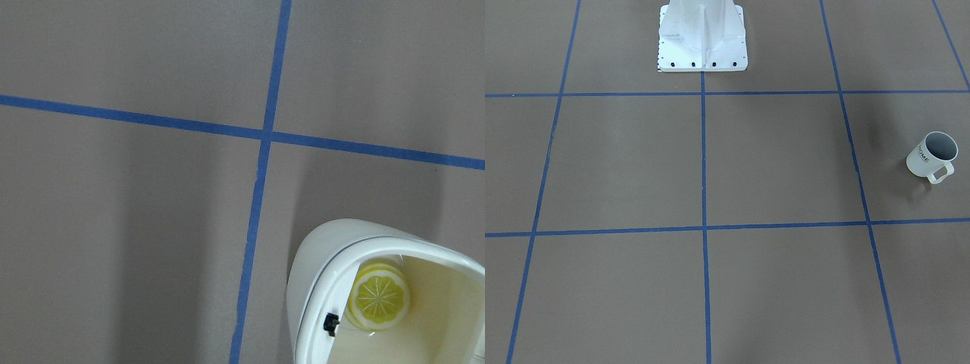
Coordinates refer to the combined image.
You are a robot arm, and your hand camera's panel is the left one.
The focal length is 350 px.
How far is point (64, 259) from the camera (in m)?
0.36
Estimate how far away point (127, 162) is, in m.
0.36
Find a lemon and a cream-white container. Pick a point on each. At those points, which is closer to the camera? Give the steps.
Lemon: pixel (381, 293), depth ~ 34.0 cm
Cream-white container: pixel (333, 251), depth ~ 23.6 cm
Depths: 23.6 < 34.0
Answer: cream-white container
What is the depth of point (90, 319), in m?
0.37
